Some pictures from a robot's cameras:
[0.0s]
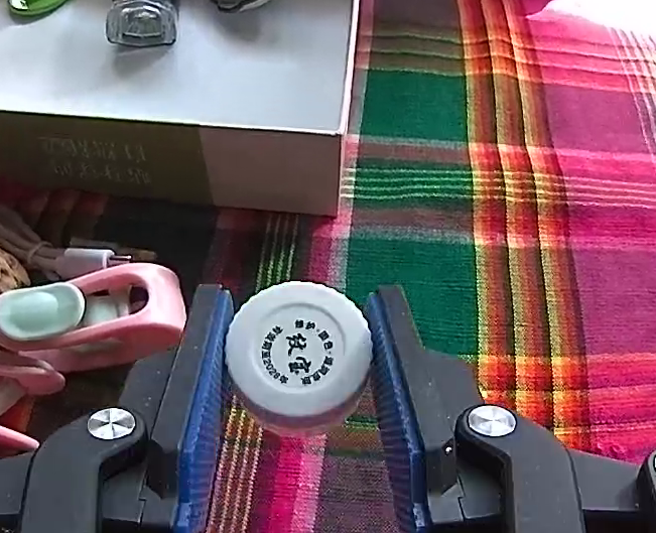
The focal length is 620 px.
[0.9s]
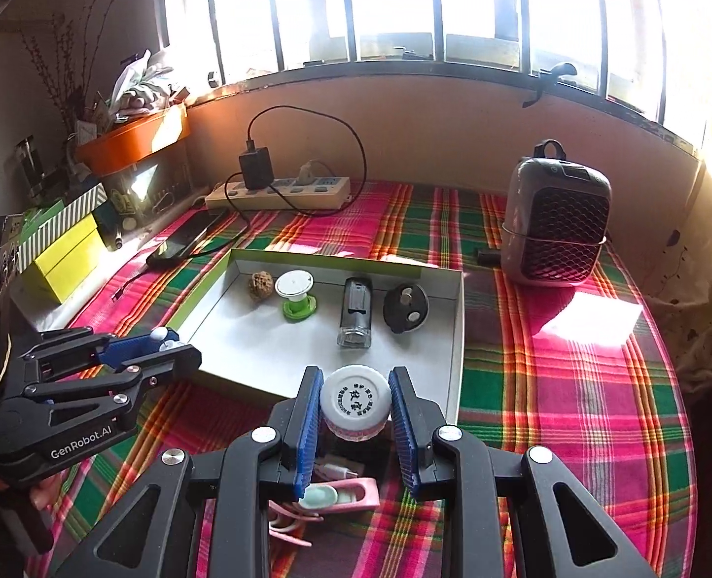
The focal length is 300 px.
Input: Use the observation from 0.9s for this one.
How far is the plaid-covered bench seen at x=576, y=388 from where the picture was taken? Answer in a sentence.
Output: The plaid-covered bench seen at x=576, y=388 lies at roughly 0.191 m from the camera.
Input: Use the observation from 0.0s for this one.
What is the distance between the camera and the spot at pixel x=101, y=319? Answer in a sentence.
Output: The distance from the camera to the spot at pixel x=101, y=319 is 0.143 m.
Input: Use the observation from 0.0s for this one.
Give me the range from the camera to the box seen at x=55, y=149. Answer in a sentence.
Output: The box seen at x=55, y=149 is at a depth of 0.167 m.
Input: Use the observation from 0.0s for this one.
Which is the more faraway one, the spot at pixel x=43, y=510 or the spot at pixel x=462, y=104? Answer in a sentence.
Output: For the spot at pixel x=43, y=510 versus the spot at pixel x=462, y=104, the deeper object is the spot at pixel x=462, y=104.
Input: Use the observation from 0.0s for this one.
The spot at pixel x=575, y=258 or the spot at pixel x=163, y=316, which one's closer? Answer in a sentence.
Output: When the spot at pixel x=163, y=316 and the spot at pixel x=575, y=258 are compared by distance to the camera, the closer is the spot at pixel x=163, y=316.
